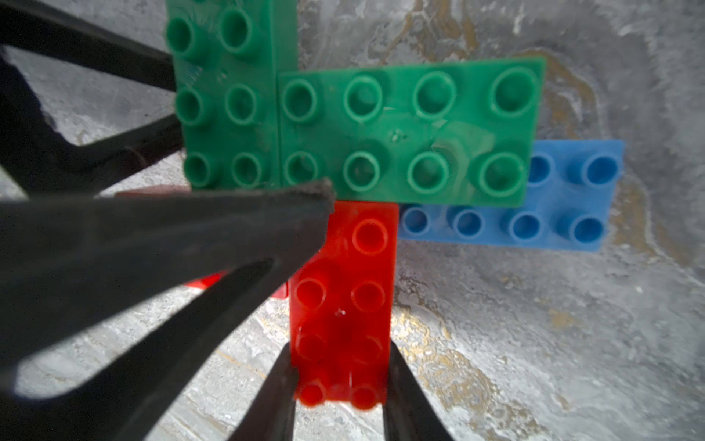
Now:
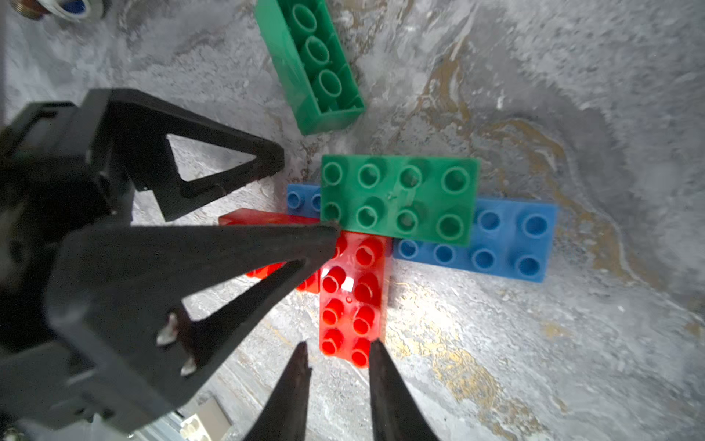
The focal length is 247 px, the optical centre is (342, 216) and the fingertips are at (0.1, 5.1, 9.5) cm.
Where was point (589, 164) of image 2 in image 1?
[623, 112]
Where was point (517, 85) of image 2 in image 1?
[541, 1]
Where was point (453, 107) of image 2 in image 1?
[455, 31]
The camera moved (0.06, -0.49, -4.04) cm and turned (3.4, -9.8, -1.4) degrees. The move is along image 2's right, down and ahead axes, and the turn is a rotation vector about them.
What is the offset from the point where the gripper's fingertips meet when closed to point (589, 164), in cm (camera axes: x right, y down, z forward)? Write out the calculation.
Match in image 1: (623, 112)
Lens distortion: small
Corrected for the turn = (623, 112) rotated by (-3.4, 9.8, 1.4) degrees = (738, 114)
Parallax in x = 738 − 589 = 149 px
Pixels from centre = 738 − 342 = 396 px
Depth = (focal length × move right − pixels from centre × move ahead) / parallax = (247 × 0.06 − 396 × (-4.04)) / 149 = (14.82 − (-1599.84)) / 149 = 1614.66 / 149 = 10.8 cm
Right of the camera ≈ 10.9 cm
Down from the camera ≈ -2.1 cm
From the fingertips = (right, down, depth) − fingertips = (10.9, -2.1, 10.8) − (0.1, 5.1, 9.5) = (10.8, -7.2, 1.3) cm
Between the fingers? no
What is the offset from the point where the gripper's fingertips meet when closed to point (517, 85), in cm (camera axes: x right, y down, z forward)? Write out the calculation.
Match in image 1: (541, 1)
Lens distortion: small
Corrected for the turn = (541, 1) rotated by (-3.4, 9.8, 1.4) degrees = (615, -2)
Parallax in x = 615 − 517 = 98 px
Pixels from centre = 615 − 342 = 273 px
Depth = (focal length × move right − pixels from centre × move ahead) / parallax = (247 × 0.06 − 273 × (-4.04)) / 98 = (14.82 − (-1102.92)) / 98 = 1117.74 / 98 = 11.4 cm
Right of the camera ≈ 8.1 cm
Down from the camera ≈ -5.6 cm
From the fingertips = (right, down, depth) − fingertips = (8.1, -5.6, 11.4) − (0.1, 5.1, 9.5) = (8.0, -10.7, 1.9) cm
Between the fingers? no
